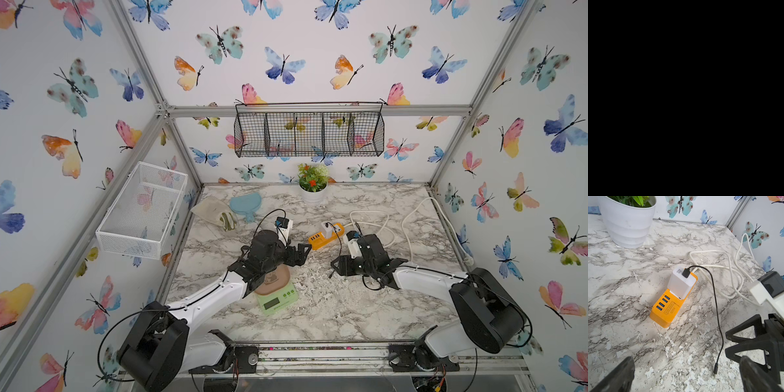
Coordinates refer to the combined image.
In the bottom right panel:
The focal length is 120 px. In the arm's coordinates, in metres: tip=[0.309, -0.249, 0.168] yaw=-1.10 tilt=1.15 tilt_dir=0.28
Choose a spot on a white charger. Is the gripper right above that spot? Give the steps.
White charger: pixel (680, 285)
Where the gripper would land: (651, 376)
Gap right in the image: about 0.023 m
Gap up in the image: about 0.147 m
Image right, in the arm's axes = (cos(yaw), sin(yaw)) = (cos(-1.10), sin(-1.10)) = (0.454, -0.891)
Image up, in the arm's axes = (-sin(yaw), cos(yaw)) = (0.891, 0.454)
Move = gap right * image right + gap up * image up = 0.023 * (0.454, -0.891) + 0.147 * (0.891, 0.454) = (0.141, 0.046) m
Goal = tip + move = (0.309, -0.249) + (0.141, 0.046) = (0.450, -0.203) m
Distance to move = sqrt(0.141^2 + 0.046^2) = 0.148 m
Lined up (within 0.02 m)? 0.148 >= 0.02, so no
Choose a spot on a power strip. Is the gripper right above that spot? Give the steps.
Power strip: pixel (663, 311)
Where the gripper would land: (651, 376)
Gap right in the image: about 0.002 m
Gap up in the image: about 0.103 m
Image right, in the arm's axes = (cos(yaw), sin(yaw)) = (cos(-1.10), sin(-1.10)) = (0.454, -0.891)
Image up, in the arm's axes = (-sin(yaw), cos(yaw)) = (0.891, 0.454)
Move = gap right * image right + gap up * image up = 0.002 * (0.454, -0.891) + 0.103 * (0.891, 0.454) = (0.093, 0.045) m
Goal = tip + move = (0.309, -0.249) + (0.093, 0.045) = (0.402, -0.204) m
Distance to move = sqrt(0.093^2 + 0.045^2) = 0.103 m
Lined up (within 0.02 m)? 0.103 >= 0.02, so no
